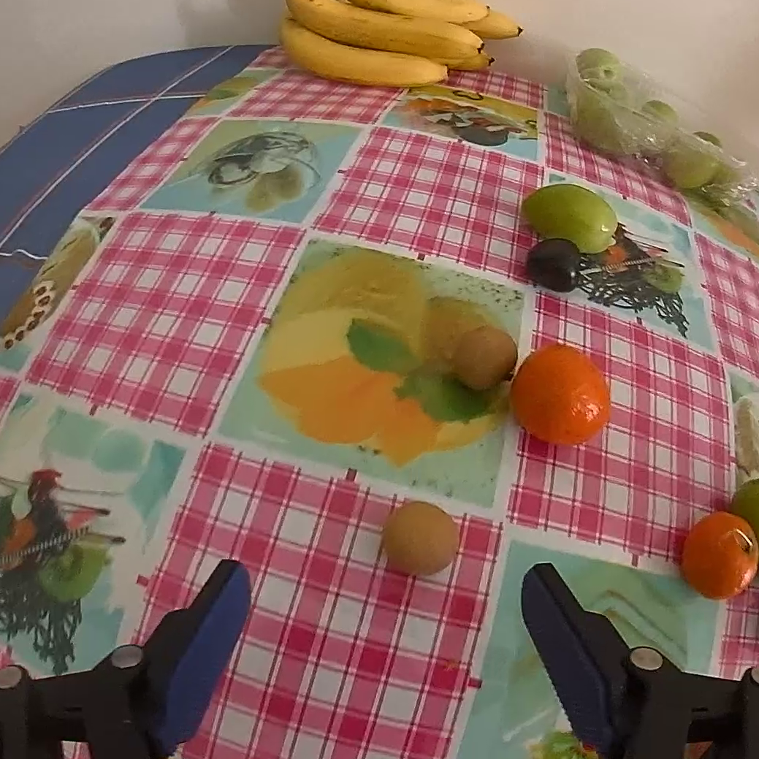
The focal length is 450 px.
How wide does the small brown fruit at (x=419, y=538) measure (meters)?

About 0.027 m.

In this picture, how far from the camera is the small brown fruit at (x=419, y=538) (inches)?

About 5.7 in.

